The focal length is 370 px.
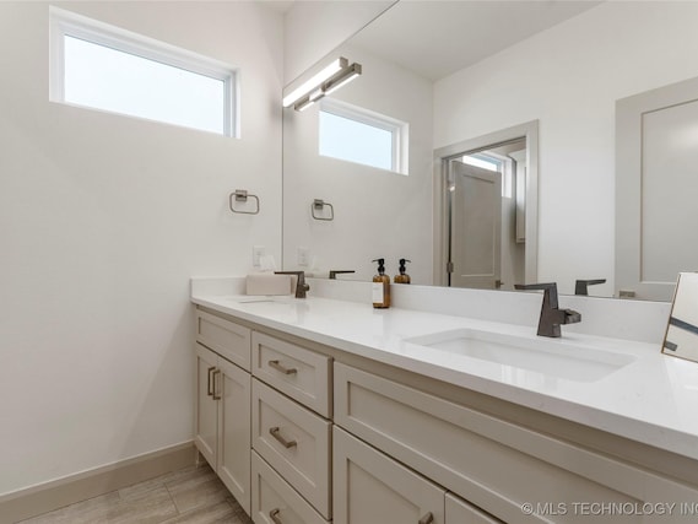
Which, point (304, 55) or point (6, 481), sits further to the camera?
point (304, 55)

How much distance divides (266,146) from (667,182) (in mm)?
1917

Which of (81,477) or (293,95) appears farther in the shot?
(293,95)

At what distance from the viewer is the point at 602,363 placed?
2.65 feet

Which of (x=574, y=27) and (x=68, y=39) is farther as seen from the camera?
(x=68, y=39)

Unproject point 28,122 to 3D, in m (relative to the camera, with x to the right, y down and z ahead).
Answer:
(-1.33, -0.58, 1.54)

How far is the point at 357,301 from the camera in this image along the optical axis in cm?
179

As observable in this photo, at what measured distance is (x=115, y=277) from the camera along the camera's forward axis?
1743 mm

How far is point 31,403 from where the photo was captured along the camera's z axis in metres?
1.56

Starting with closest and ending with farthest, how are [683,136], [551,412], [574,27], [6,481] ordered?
[551,412] < [683,136] < [574,27] < [6,481]

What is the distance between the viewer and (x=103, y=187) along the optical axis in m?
1.71

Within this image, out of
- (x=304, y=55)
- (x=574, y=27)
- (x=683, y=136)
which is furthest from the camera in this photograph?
(x=304, y=55)

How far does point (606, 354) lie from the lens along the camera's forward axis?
2.63ft

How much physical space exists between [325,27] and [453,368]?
1984mm

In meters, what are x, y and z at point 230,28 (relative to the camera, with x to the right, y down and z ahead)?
(-0.67, -1.32, 2.09)

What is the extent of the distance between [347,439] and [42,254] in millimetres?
1536

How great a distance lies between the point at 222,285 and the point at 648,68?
6.33ft

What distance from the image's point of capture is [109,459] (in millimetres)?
1728

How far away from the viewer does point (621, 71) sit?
956 mm

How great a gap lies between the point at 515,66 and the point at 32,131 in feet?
6.25

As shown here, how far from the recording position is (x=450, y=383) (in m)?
0.66

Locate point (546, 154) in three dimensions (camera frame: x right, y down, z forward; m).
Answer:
(0.61, -0.33, 1.11)

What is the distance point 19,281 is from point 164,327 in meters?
0.61
